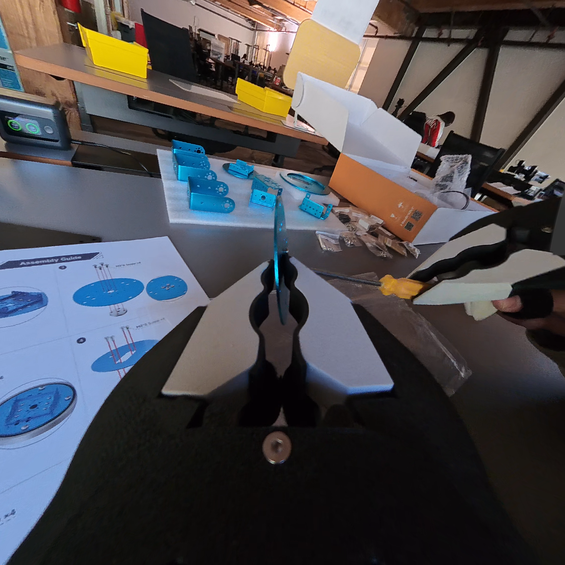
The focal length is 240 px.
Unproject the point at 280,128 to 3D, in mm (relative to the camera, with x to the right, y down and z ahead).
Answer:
(-11, -732, 1129)

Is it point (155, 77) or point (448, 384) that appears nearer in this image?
point (448, 384)

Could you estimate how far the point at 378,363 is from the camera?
72 mm

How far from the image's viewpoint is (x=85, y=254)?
23.1cm

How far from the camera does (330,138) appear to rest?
0.624 meters

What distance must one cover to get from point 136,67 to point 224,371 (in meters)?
1.464

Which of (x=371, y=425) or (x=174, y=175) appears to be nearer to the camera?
(x=371, y=425)

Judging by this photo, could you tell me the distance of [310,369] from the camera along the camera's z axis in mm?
70

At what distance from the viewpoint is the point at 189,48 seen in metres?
1.748

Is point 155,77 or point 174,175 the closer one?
point 174,175

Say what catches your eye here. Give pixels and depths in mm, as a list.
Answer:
- printed guide sheet (76, 305): 190 mm
- open orange box (382, 195): 516 mm
- round blue metal disc (279, 232): 130 mm
- screwdriver (397, 286): 197 mm

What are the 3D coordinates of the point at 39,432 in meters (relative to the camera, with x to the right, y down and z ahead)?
(-0.133, 0.082, 0.130)

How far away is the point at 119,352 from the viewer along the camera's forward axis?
173 mm

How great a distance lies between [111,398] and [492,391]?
13.28 inches

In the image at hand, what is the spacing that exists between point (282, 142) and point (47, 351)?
52.06 inches

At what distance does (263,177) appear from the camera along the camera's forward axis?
1.506 feet

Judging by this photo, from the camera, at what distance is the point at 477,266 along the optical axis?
8.67 inches

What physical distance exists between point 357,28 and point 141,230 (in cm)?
135.1
